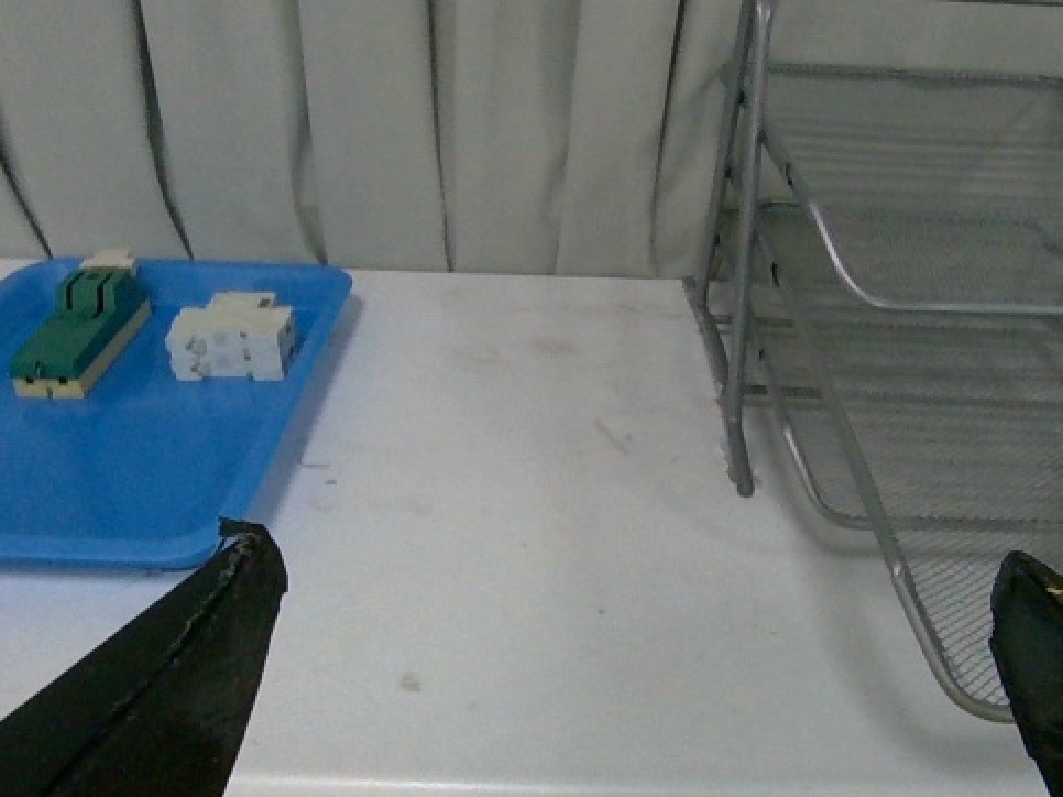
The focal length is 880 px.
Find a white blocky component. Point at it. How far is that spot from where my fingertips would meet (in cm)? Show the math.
Where the fingertips would meet: pixel (620, 544), depth ≈ 10.2 cm
White blocky component: pixel (238, 335), depth ≈ 58.9 cm
Ahead = object depth - fingertip depth = 58.9 - 10.2 = 48.7 cm
Right of the fingertips ≈ -21.3 cm
Down from the fingertips ≈ -3.7 cm
Straight-line distance = √(ahead² + right² + down²) = √(48.7² + (-21.3)² + (-3.7)²) = 53.3 cm
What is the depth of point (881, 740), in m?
0.376
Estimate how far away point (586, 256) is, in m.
0.740
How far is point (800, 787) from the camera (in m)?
0.357
